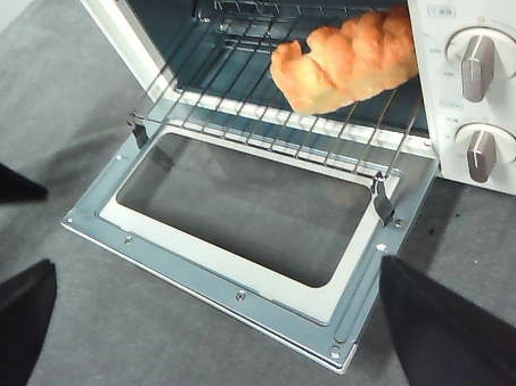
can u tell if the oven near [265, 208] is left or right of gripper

I'm going with right.

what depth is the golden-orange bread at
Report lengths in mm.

332 millimetres.

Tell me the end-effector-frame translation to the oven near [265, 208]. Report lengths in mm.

The fingertips will meet the oven near [265, 208] after a gripper-frame move of 42 millimetres to the right, 138 millimetres down and 296 millimetres forward.

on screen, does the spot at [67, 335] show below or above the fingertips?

The spot at [67, 335] appears below the fingertips in the image.

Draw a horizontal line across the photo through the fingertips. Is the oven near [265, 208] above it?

Yes.

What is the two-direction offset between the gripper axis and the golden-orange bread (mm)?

Move the gripper 94 millimetres to the right and 8 millimetres up.

